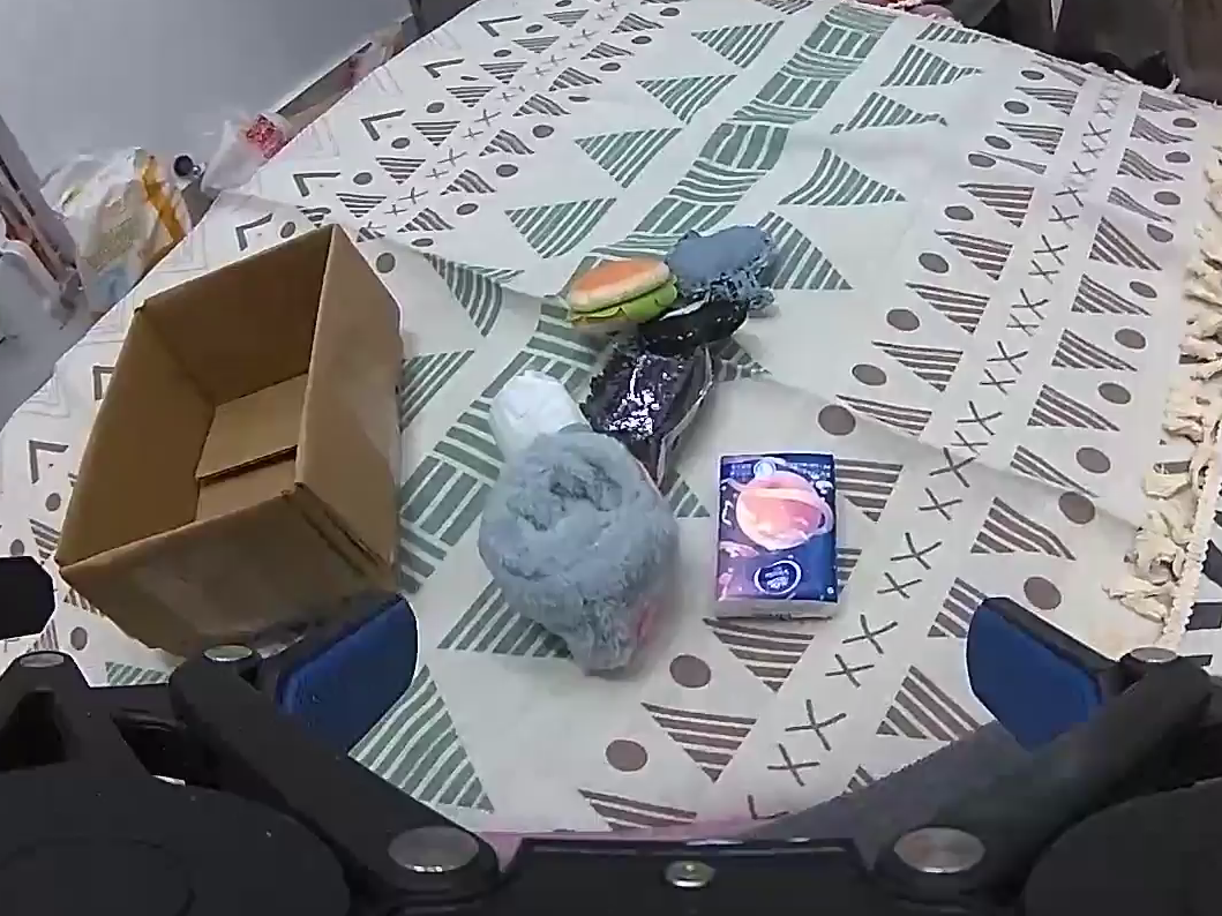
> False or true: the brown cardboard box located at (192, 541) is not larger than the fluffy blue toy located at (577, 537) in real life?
False
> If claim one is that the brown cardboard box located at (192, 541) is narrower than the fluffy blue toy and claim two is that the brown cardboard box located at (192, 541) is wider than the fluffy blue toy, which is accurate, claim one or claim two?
Claim two
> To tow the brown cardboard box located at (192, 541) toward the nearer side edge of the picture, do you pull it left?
Yes
